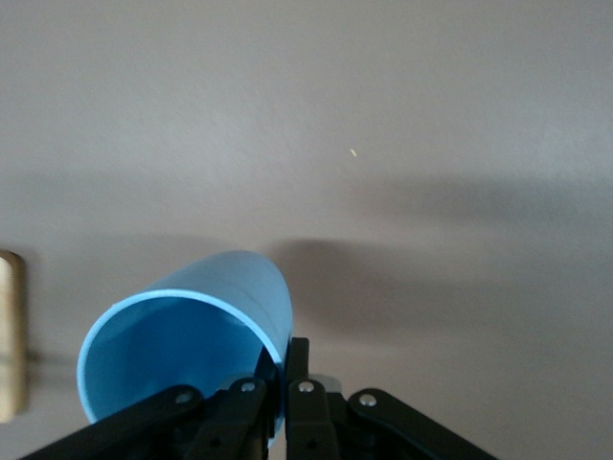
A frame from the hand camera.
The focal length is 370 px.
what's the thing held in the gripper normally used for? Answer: it's a cup, so it's normally used for holding drinks.
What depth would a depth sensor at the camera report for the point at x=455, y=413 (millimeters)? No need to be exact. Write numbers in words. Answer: two hundred ninety-six millimetres
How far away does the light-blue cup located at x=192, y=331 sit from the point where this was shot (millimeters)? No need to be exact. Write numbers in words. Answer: two hundred one millimetres
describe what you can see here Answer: a black gripper at the bottom of the view is pinching the side of a light blue cup, with the cup's open end facing left and toward the camera. behind it is a plain grey surface with soft shadows and a tiny pale speck. part of a light wooden-looking object with a rounded end pokes in at the left edge.
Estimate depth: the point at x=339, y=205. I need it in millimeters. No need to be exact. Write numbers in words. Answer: two hundred seventy-nine millimetres
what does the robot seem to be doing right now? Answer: it seems to be picking up or moving a cup by gripping its side.
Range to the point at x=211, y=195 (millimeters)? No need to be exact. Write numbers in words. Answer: two hundred eighty-eight millimetres
